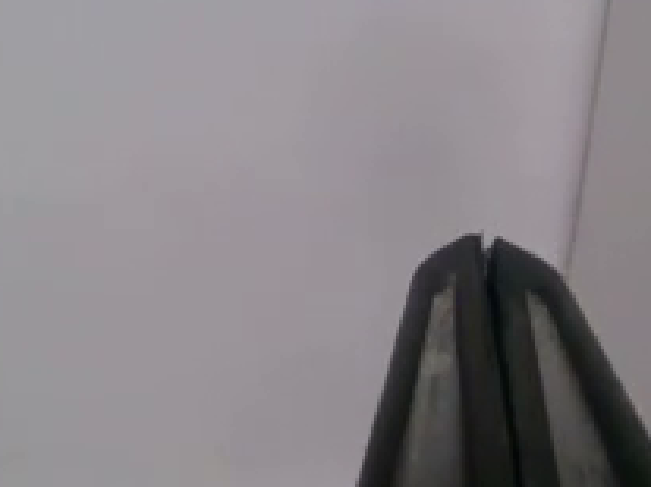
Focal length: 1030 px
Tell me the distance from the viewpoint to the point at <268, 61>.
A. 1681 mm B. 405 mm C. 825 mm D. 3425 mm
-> C.
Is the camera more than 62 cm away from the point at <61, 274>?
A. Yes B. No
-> A.
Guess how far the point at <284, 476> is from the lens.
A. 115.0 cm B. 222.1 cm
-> A.
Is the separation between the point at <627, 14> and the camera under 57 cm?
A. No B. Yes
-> A.
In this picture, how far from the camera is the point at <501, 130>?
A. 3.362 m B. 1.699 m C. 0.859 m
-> C.
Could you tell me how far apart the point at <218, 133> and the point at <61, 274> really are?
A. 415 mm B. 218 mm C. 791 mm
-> B.
